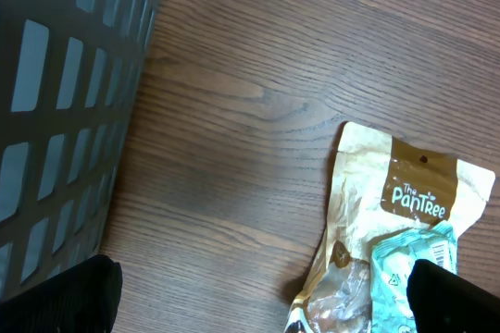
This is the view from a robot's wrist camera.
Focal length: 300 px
<question>Do you need to move left to be aligned with the grey slatted basket at pixel x=53, y=51? Reply YES or NO.</question>
<answer>YES</answer>
<question>Is the gripper going to be short of the grey slatted basket at pixel x=53, y=51 even after moving 7.3 cm in the direction it points? Reply YES or NO.</question>
<answer>NO</answer>
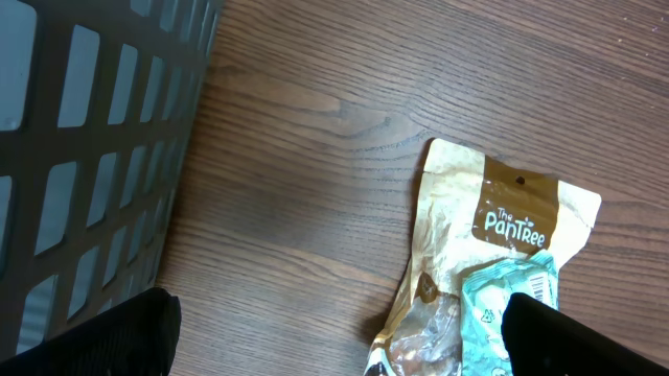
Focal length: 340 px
<question>Do you need to move left to be aligned with the snack bag at pixel x=500, y=213? Reply YES or NO.</question>
<answer>NO</answer>
<question>Is the gripper going to be short of the snack bag at pixel x=500, y=213 even after moving 20 cm in the direction it points? Reply YES or NO.</question>
<answer>NO</answer>
